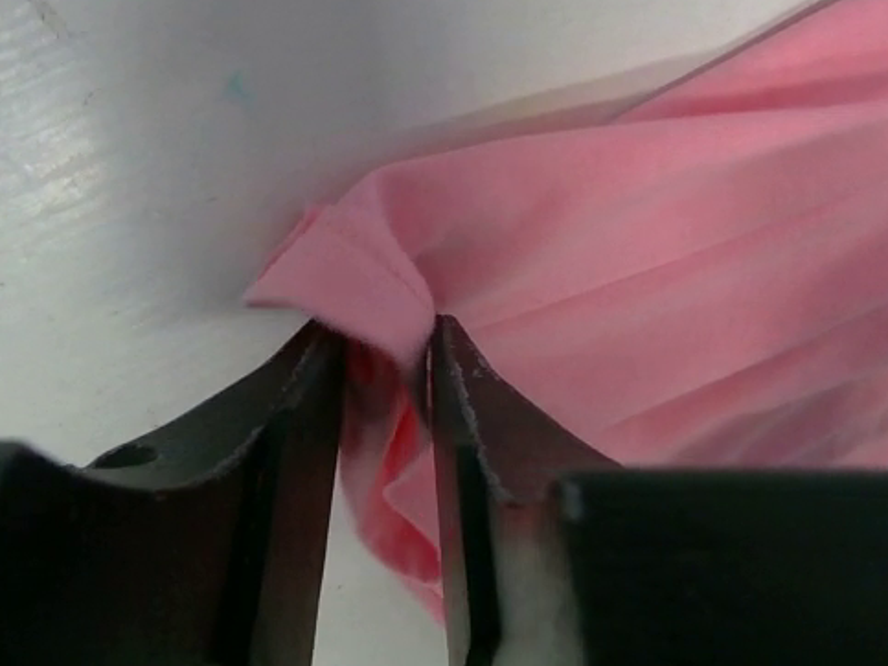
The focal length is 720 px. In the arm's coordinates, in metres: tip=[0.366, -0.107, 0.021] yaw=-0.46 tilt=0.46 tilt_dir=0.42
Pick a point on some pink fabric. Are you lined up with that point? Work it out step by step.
Pink fabric: pixel (747, 273)
Where the gripper would land: (387, 327)
Gap right in the picture ≈ 0.095 m
Gap up in the picture ≈ -0.007 m, after correcting for the viewing angle (in raw pixels, the point is above the landing spot)
Picture right, in the arm's axes = (cos(yaw), sin(yaw)) = (cos(-0.46), sin(-0.46)) = (0.896, -0.444)
Picture up, in the arm's axes = (-sin(yaw), cos(yaw)) = (0.444, 0.896)
Move = gap right · picture right + gap up · picture up = 0.095 · (0.896, -0.444) + (-0.007) · (0.444, 0.896) = (0.082, -0.048) m
Target = tip + move = (0.366, -0.107) + (0.082, -0.048) = (0.448, -0.155) m
Distance to move = √(0.082² + (-0.048)²) = 0.095 m
Lined up (within 0.02 m)? 0.095 ≥ 0.02, so no
